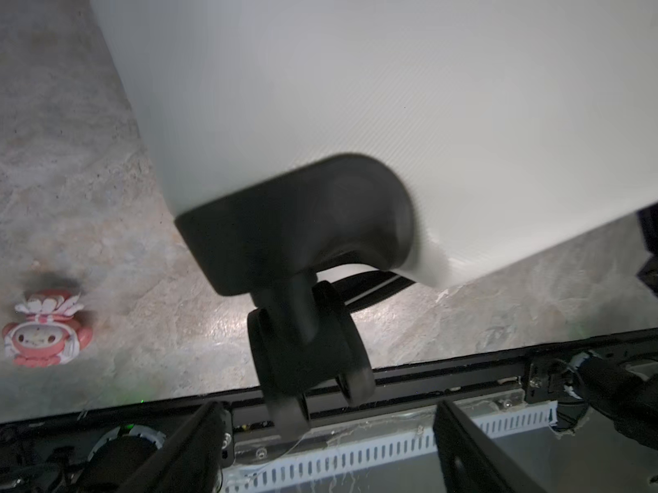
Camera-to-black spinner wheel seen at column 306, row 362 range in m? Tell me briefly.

Maybe 0.103 meters.

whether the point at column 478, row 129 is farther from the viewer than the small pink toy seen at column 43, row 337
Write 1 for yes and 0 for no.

0

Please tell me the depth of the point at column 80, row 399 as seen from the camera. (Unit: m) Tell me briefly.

Looks like 0.274 meters.

